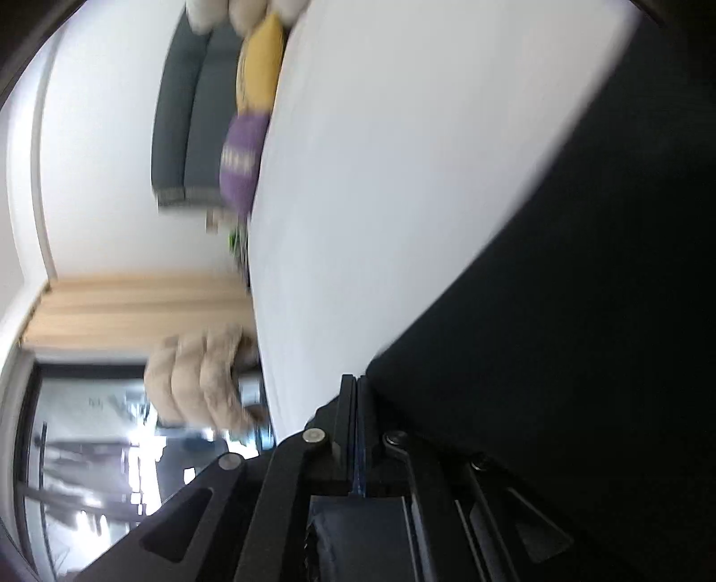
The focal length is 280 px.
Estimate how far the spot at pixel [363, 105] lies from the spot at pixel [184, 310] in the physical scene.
185 cm
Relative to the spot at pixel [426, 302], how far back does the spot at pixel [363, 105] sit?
4 cm
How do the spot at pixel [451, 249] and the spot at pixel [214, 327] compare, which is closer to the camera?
The spot at pixel [451, 249]
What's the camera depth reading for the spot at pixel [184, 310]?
156 cm
